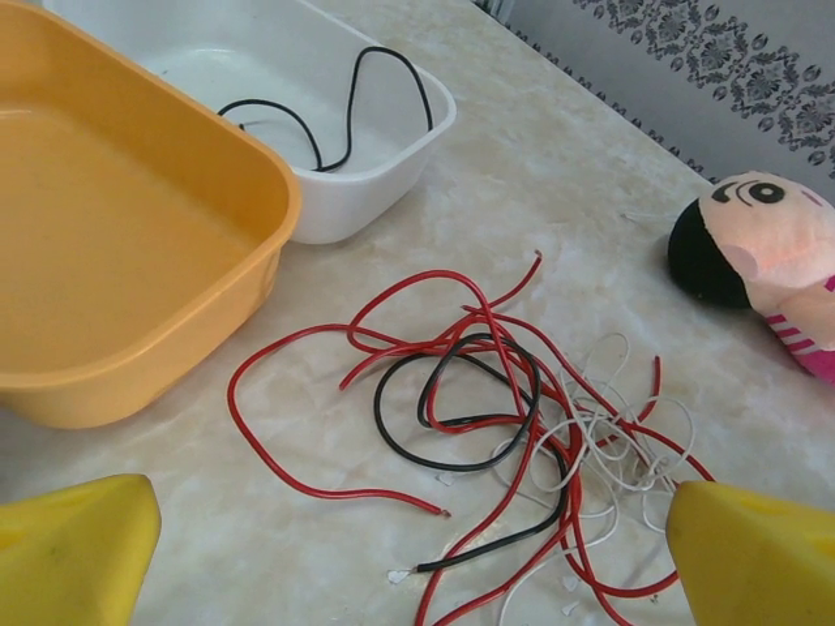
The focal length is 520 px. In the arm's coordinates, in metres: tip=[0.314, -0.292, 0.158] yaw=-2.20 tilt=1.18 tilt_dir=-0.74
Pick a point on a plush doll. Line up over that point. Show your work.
Plush doll: at (752, 247)
Spot straight below the gripper: below the image
Gap right in the image ≈ 0.242 m
Gap up in the image ≈ 0.213 m
Image right, in the arm's axes = (cos(yaw), sin(yaw)) = (cos(-2.20), sin(-2.20)) = (-0.589, -0.808)
Image up, in the arm's axes = (-sin(yaw), cos(yaw)) = (0.808, -0.589)
Move = gap right × image right + gap up × image up = 0.242 × (-0.589, -0.808) + 0.213 × (0.808, -0.589) = (0.030, -0.321) m
Goal = tip + move = (0.314, -0.292) + (0.030, -0.321) = (0.344, -0.613) m
Distance to move = √(0.030² + (-0.321)²) = 0.322 m
Lined up to begin with (within 0.02 m)? 0.322 ≥ 0.02, so no
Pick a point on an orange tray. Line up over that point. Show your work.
Orange tray: at (149, 218)
Spot straight below the gripper: below the image
Gap right in the image ≈ -0.120 m
Gap up in the image ≈ 0.197 m
Image right, in the arm's axes = (cos(yaw), sin(yaw)) = (cos(-2.20), sin(-2.20)) = (-0.589, -0.808)
Image up, in the arm's axes = (-sin(yaw), cos(yaw)) = (0.808, -0.589)
Move = gap right × image right + gap up × image up = -0.120 × (-0.589, -0.808) + 0.197 × (0.808, -0.589) = (0.230, -0.019) m
Goal = tip + move = (0.314, -0.292) + (0.230, -0.019) = (0.544, -0.311) m
Distance to move = √(0.230² + (-0.019)²) = 0.231 m
Lined up to begin with (within 0.02 m)? 0.231 ≥ 0.02, so no
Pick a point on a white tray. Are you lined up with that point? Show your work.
White tray: at (225, 51)
Spot straight below the gripper: below the image
Gap right in the image ≈ -0.127 m
Gap up in the image ≈ 0.399 m
Image right, in the arm's axes = (cos(yaw), sin(yaw)) = (cos(-2.20), sin(-2.20)) = (-0.589, -0.808)
Image up, in the arm's axes = (-sin(yaw), cos(yaw)) = (0.808, -0.589)
Move = gap right × image right + gap up × image up = -0.127 × (-0.589, -0.808) + 0.399 × (0.808, -0.589) = (0.397, -0.132) m
Goal = tip + move = (0.314, -0.292) + (0.397, -0.132) = (0.711, -0.424) m
Distance to move = √(0.397² + (-0.132)²) = 0.418 m
Lined up (within 0.02 m)? 0.418 ≥ 0.02, so no
